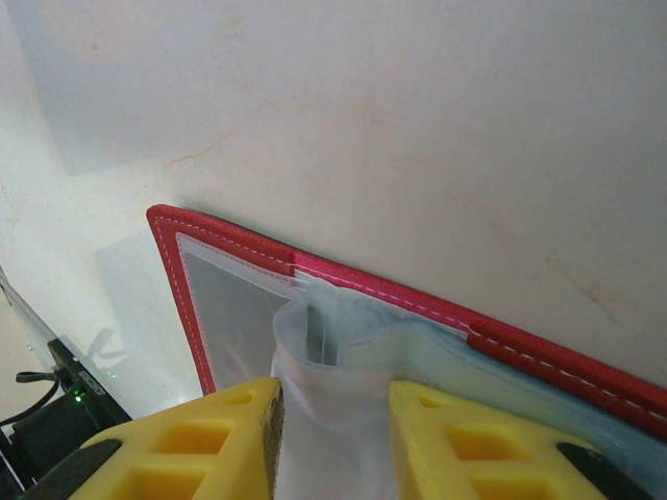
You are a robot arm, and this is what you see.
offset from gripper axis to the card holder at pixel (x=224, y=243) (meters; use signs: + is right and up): [-0.032, 0.023]
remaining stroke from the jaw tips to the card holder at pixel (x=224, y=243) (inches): 1.3
